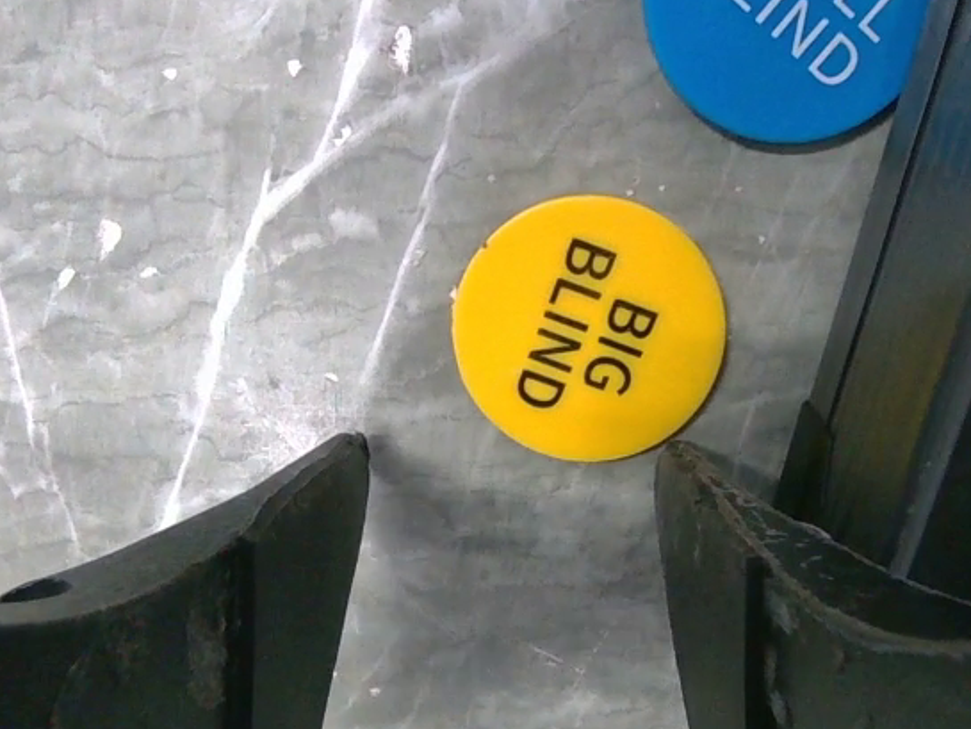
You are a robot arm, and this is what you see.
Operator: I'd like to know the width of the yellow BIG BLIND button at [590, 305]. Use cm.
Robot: ~5.1 cm
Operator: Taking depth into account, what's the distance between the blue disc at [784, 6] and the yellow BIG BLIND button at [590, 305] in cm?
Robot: ~6.0 cm
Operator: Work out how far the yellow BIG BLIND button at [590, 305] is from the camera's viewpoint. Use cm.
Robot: ~14.2 cm
